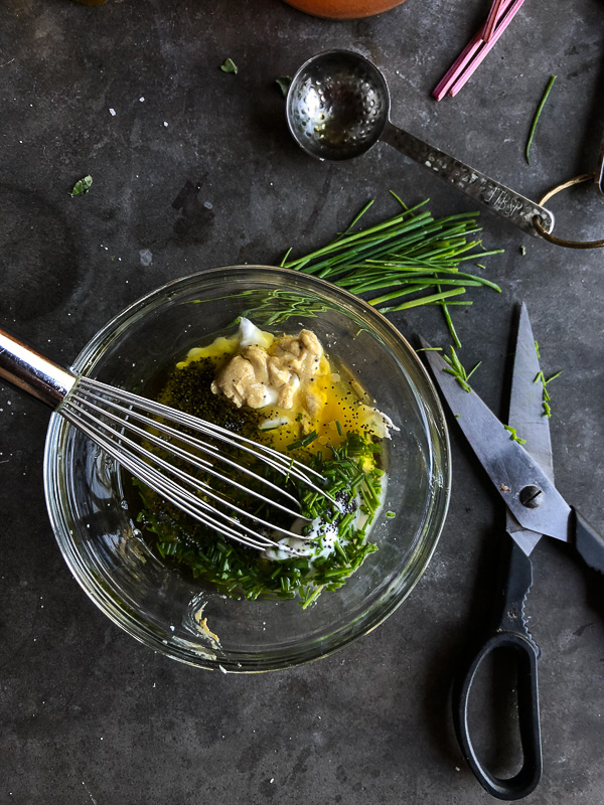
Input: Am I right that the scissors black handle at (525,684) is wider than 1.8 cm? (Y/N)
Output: Y
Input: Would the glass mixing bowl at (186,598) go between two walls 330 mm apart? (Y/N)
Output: Y
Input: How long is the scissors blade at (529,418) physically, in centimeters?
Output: 10.9 cm
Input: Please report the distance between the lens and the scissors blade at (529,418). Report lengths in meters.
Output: 0.389 m
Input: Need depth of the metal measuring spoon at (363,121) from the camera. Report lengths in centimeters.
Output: 38.4 cm
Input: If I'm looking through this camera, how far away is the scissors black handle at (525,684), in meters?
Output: 0.382 m
